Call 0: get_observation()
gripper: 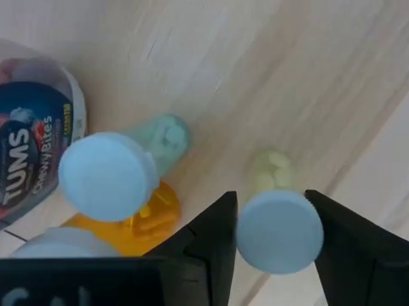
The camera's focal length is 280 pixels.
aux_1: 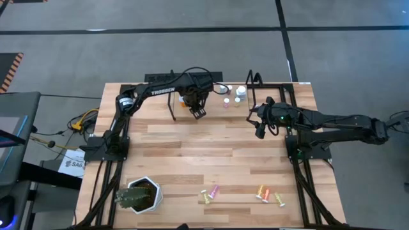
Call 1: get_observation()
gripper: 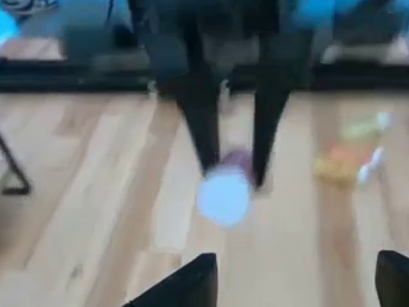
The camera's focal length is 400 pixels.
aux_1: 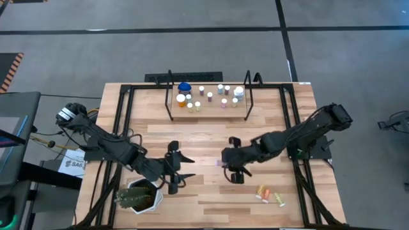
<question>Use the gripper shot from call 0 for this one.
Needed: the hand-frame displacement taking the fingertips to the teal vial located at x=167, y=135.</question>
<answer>left: 4.5 centimeters / up: 2.2 centimeters / forward: 2.2 centimeters</answer>
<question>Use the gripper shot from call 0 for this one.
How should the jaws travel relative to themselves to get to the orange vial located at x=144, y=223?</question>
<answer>left: 6.1 centimeters / down: 2.5 centimeters / forward: 2.3 centimeters</answer>
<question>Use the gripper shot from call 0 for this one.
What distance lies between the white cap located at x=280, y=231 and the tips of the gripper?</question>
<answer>2.6 centimeters</answer>
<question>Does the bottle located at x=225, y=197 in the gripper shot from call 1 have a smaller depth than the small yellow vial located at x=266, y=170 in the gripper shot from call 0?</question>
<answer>no</answer>
